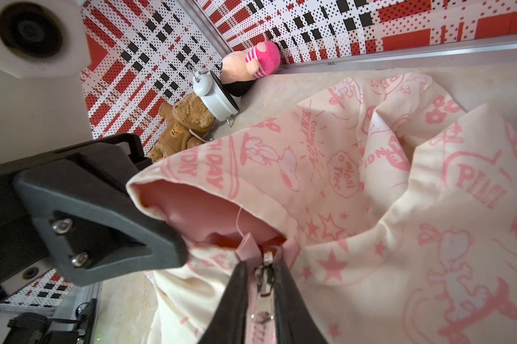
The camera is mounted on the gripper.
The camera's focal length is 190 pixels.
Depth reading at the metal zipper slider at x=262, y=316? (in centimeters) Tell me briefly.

About 8.0cm from the camera.

